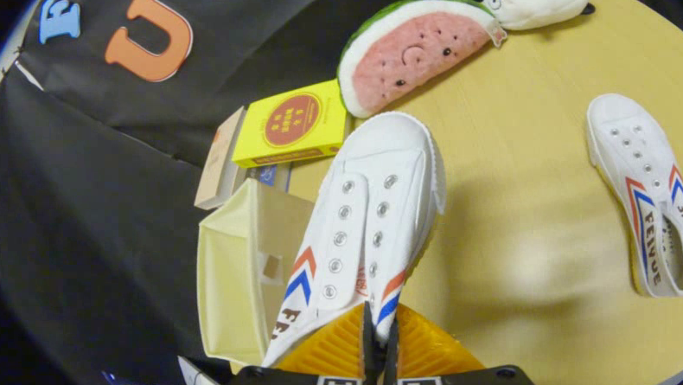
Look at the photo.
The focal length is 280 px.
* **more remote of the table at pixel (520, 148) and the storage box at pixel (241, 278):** the storage box
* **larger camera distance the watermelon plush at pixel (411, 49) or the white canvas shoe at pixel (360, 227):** the watermelon plush
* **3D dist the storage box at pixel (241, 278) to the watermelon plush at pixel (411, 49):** 0.505 m
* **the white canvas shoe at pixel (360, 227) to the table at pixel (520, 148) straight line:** 0.257 m
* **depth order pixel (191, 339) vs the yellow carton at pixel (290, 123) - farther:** pixel (191, 339)
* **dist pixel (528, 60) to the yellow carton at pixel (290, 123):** 0.448 m
